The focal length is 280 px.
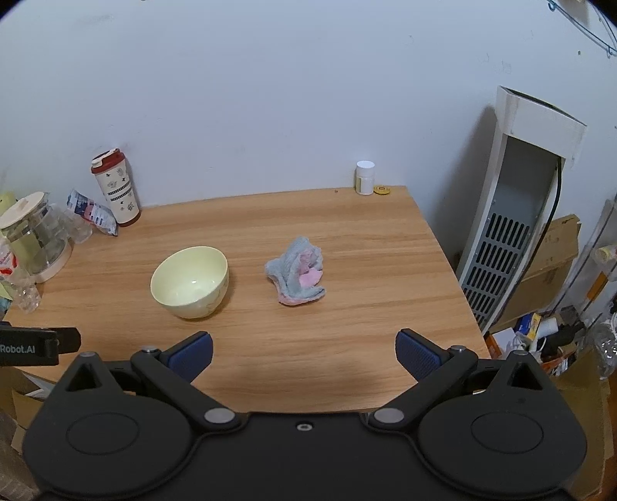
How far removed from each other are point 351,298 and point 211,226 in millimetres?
340

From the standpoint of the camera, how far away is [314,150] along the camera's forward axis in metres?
0.590

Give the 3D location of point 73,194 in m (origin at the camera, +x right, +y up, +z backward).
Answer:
(-0.558, 0.177, -0.523)

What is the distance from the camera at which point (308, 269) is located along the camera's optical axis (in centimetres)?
42.0

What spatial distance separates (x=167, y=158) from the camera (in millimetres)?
583

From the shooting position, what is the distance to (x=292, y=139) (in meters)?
0.571

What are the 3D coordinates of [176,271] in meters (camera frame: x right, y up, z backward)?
(-0.188, -0.008, -0.408)

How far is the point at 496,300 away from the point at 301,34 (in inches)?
27.71

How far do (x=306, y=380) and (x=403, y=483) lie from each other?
0.310 m

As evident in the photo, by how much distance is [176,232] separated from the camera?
1.899 ft

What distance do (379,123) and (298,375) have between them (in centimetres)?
51.3

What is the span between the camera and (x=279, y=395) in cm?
31.7

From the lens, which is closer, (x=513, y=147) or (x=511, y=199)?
(x=513, y=147)

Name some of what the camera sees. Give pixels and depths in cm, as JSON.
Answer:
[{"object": "white heater", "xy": [513, 208], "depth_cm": 41.7}]

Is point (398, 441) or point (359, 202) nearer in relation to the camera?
point (398, 441)

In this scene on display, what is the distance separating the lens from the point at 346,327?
1.254 feet

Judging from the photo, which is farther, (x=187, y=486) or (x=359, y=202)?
(x=359, y=202)

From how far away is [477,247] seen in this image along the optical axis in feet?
1.667
